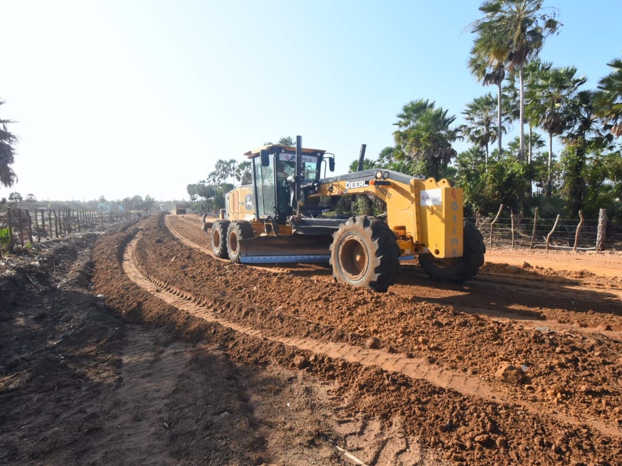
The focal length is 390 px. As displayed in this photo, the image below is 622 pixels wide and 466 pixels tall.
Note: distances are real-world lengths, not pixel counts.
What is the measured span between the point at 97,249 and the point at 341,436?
15.2 meters

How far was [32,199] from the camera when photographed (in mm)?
51036

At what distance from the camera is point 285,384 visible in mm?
3794

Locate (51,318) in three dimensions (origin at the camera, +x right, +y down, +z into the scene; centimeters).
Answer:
(-423, 139, 636)

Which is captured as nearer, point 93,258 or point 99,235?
point 93,258

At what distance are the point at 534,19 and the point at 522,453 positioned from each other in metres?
22.5

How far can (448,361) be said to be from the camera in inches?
162

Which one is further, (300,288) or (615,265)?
(615,265)

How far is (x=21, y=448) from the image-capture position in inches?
114

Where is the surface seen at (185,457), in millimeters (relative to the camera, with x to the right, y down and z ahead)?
(-883, 1577, 2743)

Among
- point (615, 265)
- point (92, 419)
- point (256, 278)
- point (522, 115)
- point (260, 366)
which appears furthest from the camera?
point (522, 115)

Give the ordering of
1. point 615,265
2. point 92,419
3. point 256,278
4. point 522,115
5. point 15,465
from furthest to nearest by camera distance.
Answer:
point 522,115
point 615,265
point 256,278
point 92,419
point 15,465

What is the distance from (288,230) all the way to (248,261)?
128cm

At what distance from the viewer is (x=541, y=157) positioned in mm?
29729

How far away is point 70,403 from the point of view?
3528 mm

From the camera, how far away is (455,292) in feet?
23.4

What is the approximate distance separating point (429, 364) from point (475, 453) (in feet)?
4.51

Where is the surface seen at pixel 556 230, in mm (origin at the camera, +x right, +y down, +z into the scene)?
(9235, -81, 14781)

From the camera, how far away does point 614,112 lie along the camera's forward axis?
17.1 metres

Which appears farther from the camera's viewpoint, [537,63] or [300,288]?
[537,63]

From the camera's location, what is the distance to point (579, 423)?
9.92 ft

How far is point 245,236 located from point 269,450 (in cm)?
765

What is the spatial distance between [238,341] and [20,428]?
222cm
